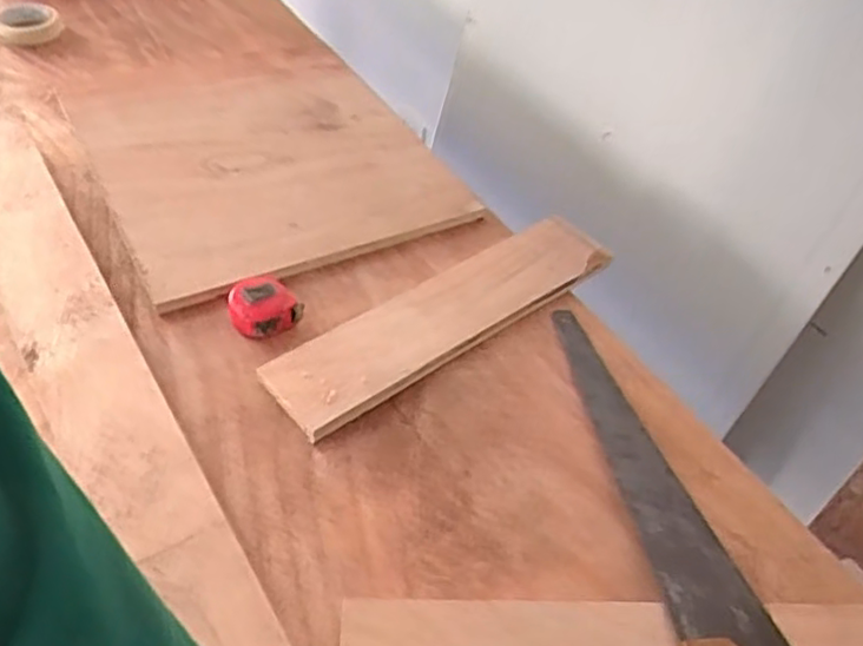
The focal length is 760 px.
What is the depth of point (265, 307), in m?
0.783
